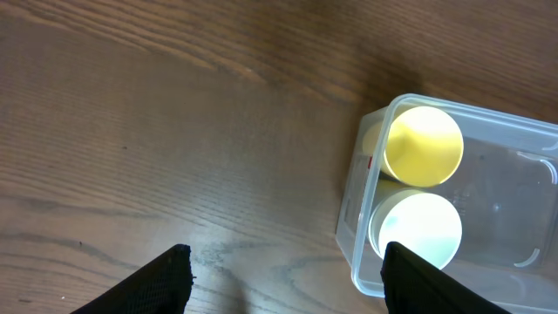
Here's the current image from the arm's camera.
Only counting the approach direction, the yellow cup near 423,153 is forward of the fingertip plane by 213 mm.
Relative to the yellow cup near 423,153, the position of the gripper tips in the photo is lower.
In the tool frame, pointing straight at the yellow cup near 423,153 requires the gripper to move down.
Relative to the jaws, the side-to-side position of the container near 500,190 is 288 mm right.
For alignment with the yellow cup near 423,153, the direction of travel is right.
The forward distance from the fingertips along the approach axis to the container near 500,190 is 241 mm.
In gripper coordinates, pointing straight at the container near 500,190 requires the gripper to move down.
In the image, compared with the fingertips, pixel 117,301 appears lower.
